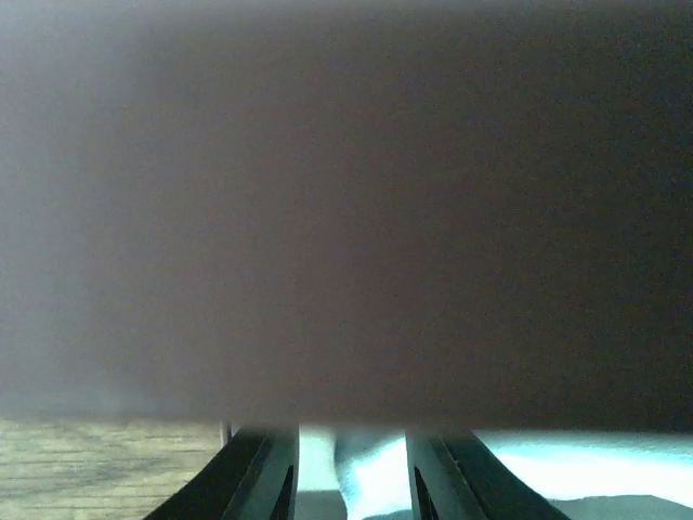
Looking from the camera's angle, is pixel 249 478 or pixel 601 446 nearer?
pixel 249 478

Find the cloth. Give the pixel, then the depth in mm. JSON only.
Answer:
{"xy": [379, 477], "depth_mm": 102}

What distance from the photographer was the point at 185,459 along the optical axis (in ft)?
0.354

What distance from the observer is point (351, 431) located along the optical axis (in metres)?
0.100

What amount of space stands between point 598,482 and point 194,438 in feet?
0.325

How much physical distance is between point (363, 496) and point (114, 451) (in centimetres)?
6.5

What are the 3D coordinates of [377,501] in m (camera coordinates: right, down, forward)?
(0.006, 0.058, 0.103)

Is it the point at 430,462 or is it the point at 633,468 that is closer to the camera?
the point at 430,462

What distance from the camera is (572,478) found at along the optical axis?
10.0cm

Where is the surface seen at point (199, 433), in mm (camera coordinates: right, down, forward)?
(-38, 43, 106)

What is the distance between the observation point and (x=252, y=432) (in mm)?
75

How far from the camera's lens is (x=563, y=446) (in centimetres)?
9.8

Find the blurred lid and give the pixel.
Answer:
(347, 217)

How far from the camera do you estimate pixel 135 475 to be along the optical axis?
0.360 feet

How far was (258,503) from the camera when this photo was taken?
0.221 feet

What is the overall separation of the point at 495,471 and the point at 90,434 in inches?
3.97

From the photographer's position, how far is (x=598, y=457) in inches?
3.85

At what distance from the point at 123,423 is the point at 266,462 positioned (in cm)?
5.7
